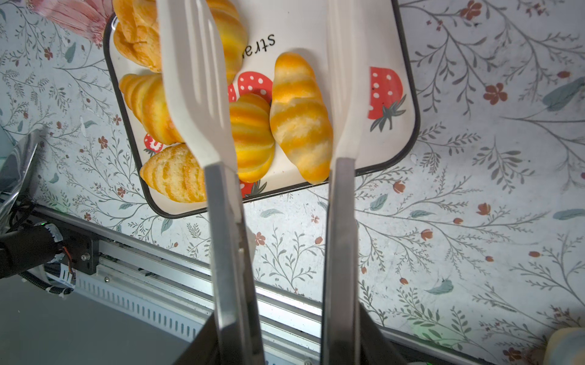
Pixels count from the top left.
Determine the vertical component, in the gripper camera image, of the striped croissant at [299, 116]'s offset from the gripper's pointing line.
Up by 0.048 metres
Compute the distance along the gripper's forward axis from the finger tips to the striped croissant at [299, 116].
About 0.138 metres
Does the striped croissant at [299, 116] appear on the left or right relative to the tool tip?
Right
